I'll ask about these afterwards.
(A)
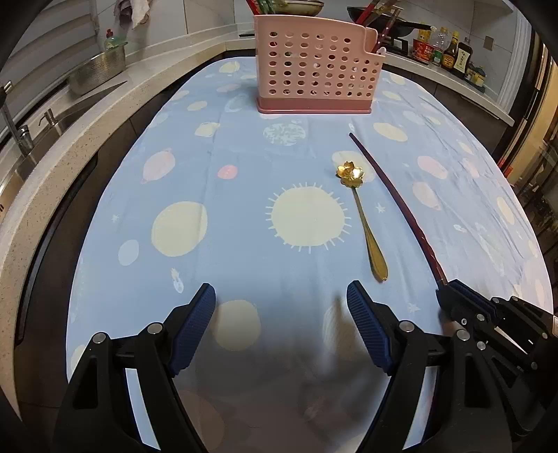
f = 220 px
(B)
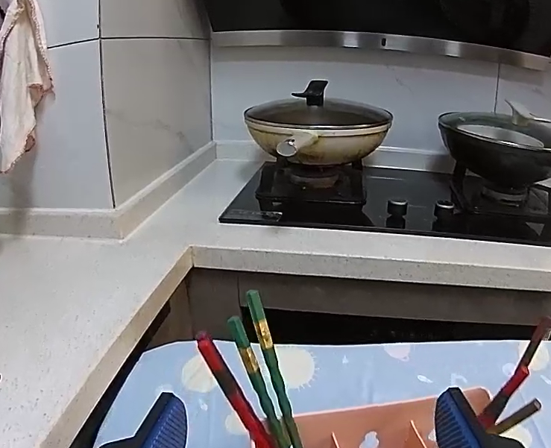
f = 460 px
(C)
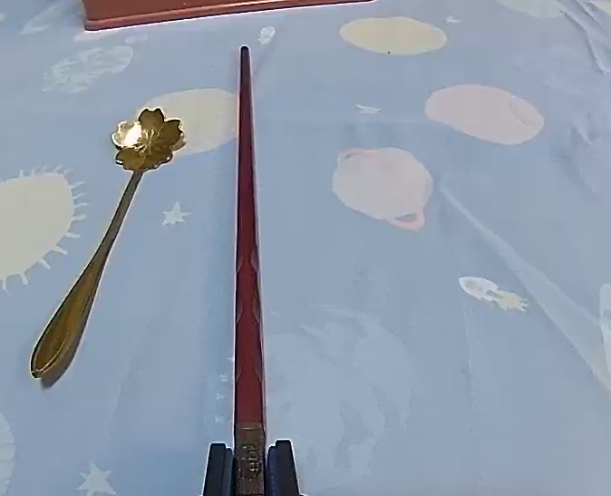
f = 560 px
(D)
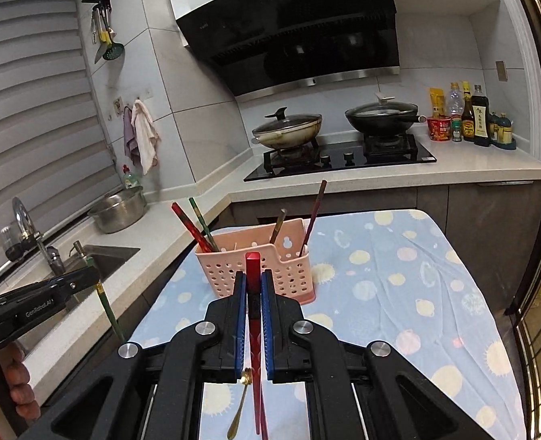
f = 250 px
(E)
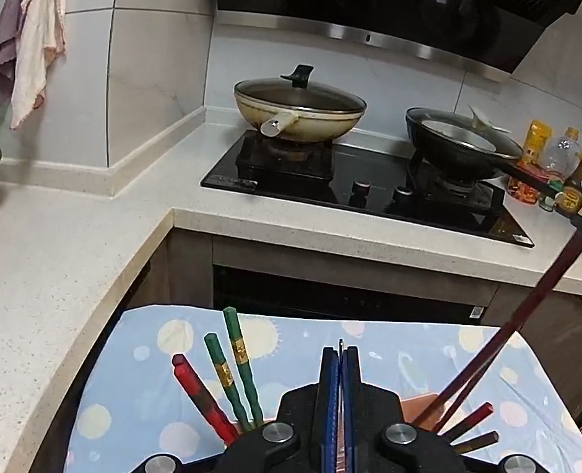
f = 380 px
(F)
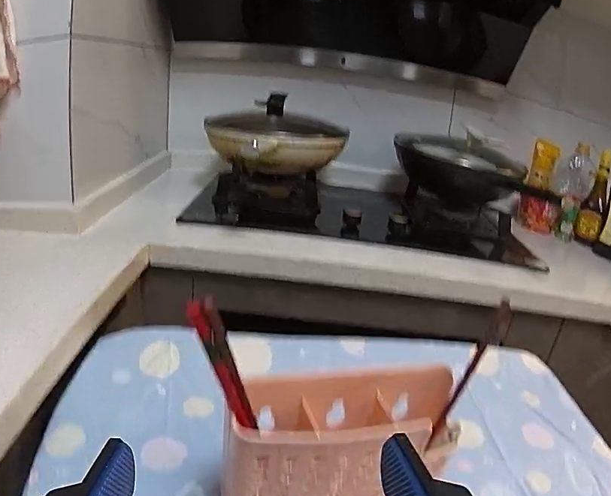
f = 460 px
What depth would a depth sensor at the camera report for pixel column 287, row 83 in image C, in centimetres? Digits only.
24.4

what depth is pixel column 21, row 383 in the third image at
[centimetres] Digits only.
14.2

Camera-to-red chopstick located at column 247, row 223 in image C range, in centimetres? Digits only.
17.8

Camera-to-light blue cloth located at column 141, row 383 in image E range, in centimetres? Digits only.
42.2

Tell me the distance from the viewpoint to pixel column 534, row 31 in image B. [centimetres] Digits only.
94.8

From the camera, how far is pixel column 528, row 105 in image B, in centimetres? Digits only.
111.8

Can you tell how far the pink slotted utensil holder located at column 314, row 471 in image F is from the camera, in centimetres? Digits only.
28.5

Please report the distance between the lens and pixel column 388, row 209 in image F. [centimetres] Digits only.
110.2

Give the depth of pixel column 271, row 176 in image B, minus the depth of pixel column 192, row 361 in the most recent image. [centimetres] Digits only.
43.6

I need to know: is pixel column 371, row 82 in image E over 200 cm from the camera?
no

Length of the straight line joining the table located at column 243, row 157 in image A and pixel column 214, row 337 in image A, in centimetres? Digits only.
17.3

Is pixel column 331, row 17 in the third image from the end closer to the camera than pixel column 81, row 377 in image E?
no

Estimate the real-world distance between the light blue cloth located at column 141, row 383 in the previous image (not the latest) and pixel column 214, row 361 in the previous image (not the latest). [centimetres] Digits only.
25.5

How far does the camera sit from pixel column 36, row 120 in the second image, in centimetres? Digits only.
75.1

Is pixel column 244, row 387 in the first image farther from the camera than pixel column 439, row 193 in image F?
no

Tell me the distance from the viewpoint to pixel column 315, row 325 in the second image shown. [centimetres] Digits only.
81.1

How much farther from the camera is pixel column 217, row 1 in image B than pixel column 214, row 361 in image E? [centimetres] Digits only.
83.1

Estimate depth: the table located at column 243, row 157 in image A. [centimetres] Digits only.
21.6

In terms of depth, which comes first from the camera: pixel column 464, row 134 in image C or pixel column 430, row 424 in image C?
pixel column 430, row 424 in image C

